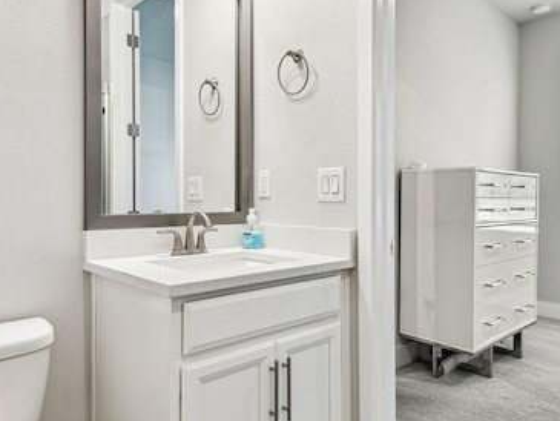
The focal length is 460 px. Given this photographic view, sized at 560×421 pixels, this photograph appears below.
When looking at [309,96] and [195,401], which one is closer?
[195,401]

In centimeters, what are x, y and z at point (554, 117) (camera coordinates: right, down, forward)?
(231, -79, 402)

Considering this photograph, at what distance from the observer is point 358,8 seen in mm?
1560

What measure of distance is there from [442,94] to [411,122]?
1.48ft

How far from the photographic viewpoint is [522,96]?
4202mm

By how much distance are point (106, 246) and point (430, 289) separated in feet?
6.23

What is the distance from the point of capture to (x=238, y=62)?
1917 millimetres

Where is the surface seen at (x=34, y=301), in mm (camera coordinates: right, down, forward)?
(-762, 281, 1388)

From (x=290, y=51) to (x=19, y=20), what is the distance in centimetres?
93

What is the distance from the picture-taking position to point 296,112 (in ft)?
5.78

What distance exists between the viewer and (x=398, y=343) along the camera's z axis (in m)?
2.96

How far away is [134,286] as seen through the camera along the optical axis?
1257 millimetres

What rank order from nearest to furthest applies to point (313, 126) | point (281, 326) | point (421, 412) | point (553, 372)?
point (281, 326) → point (313, 126) → point (421, 412) → point (553, 372)

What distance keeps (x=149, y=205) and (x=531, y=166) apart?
3.68 m

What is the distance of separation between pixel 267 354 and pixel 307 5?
1.26 m

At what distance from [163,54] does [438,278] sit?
1.91 m

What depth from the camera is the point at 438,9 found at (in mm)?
3173

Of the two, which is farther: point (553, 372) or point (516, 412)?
point (553, 372)

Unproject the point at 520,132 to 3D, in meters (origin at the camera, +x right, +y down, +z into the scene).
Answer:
(2.14, -0.70, 4.22)

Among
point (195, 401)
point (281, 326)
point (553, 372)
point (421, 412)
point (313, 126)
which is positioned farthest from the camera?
point (553, 372)

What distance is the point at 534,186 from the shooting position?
3258 mm

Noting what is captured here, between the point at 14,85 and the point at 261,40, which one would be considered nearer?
the point at 14,85

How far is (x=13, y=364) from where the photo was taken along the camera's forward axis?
45.5 inches
